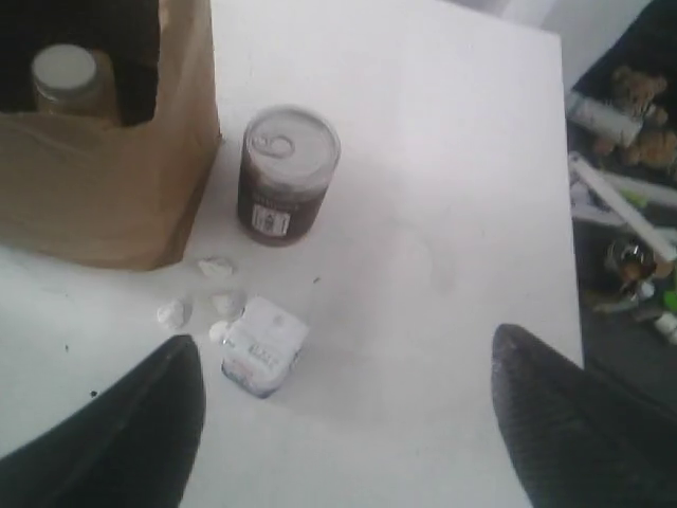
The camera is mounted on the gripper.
Q1. Depth of the small packet @ (262, 343) minus depth of the bag @ (117, 180)?
1: 26.9 centimeters 2: 6.4 centimeters 3: 13.1 centimeters
A1. 2

Q2. How far from the camera would you say the white-capped bottle @ (73, 79) is?
1: 32.5 centimeters 2: 15.7 centimeters
A2. 1

Q3. What distance separates pixel (478, 278) from the camera?
1: 52.0 centimeters 2: 74.8 centimeters
A3. 1

Q4. Is pixel (420, 383) or is pixel (519, 227) the farther one from the camera?
1: pixel (420, 383) 2: pixel (519, 227)
A4. 2

Q5. how far between the bag @ (117, 180) and the white-capped bottle @ (73, 79)
1: 29.0 centimeters 2: 5.6 centimeters 3: 9.7 centimeters 4: 16.8 centimeters
A5. 3

Q6. How far does pixel (478, 278) sit from the small packet @ (262, 343)?
1: 17.5 centimeters 2: 11.6 centimeters 3: 26.4 centimeters
A6. 3

Q7. Next, the distance between pixel (185, 364) and pixel (75, 266).
1: 19.2 centimeters 2: 4.8 centimeters 3: 38.4 centimeters 4: 9.6 centimeters
A7. 3

